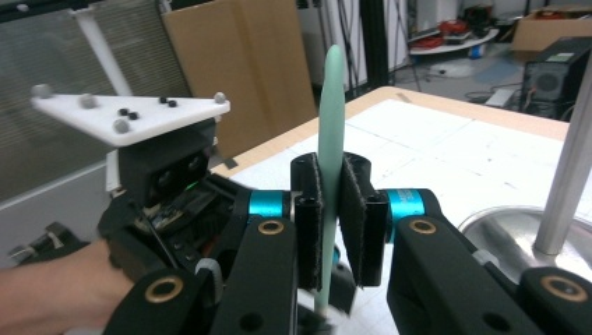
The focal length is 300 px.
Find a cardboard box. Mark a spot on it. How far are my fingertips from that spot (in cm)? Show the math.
Where the fingertips would meet: at (320, 184), depth ≈ 11.2 cm
Cardboard box: at (235, 36), depth ≈ 173.0 cm
Forward = object depth − fingertip depth = 173.0 − 11.2 = 161.8 cm
Right of the fingertips ≈ -35.6 cm
Down from the fingertips ≈ -75.0 cm
Distance = √(forward² + right² + down²) = √(161.8² + (-35.6)² + (-75.0)²) = 181.9 cm
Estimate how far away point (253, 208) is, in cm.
8.4
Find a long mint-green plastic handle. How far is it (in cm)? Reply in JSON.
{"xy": [331, 113], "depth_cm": 9.2}
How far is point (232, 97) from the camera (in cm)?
186.6
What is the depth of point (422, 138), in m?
0.50
